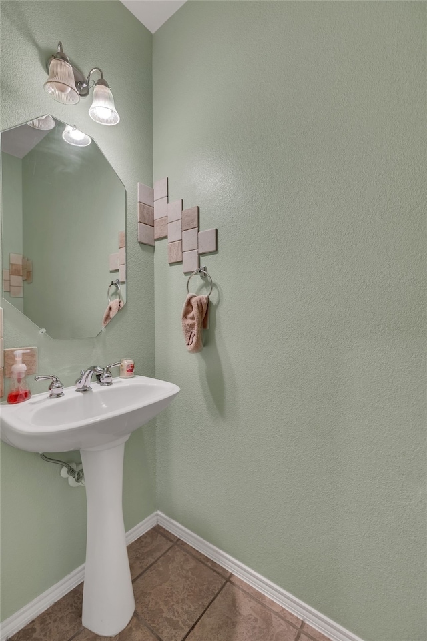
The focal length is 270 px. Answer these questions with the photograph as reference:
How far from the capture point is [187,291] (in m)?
1.36

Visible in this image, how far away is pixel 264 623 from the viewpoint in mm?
1025

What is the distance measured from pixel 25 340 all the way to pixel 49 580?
98 centimetres

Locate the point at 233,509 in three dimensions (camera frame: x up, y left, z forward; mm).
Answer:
(-848, -91, 1220)

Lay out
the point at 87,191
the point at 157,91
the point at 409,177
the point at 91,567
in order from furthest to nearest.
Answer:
the point at 157,91 → the point at 87,191 → the point at 91,567 → the point at 409,177

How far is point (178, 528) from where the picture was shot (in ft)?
4.68

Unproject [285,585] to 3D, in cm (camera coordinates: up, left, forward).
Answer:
(-105, -29, 108)

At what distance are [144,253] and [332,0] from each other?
1.20 m

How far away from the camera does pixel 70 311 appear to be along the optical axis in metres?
1.18

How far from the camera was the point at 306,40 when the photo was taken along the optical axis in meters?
1.00

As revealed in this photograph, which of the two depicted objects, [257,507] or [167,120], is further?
[167,120]

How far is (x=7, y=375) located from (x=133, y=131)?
1.30 meters

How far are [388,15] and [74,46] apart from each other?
122 centimetres

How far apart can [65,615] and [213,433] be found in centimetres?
87

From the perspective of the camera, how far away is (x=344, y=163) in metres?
0.93

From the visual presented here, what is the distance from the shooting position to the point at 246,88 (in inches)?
45.6

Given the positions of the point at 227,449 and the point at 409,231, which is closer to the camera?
the point at 409,231

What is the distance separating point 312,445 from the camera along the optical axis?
1.01 metres

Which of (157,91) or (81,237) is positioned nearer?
(81,237)

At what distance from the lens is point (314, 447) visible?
3.30ft

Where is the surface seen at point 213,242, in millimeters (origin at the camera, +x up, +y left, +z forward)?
(355, 2, 1240)

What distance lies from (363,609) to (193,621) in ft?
2.01

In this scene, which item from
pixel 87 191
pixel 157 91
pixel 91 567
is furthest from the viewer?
pixel 157 91
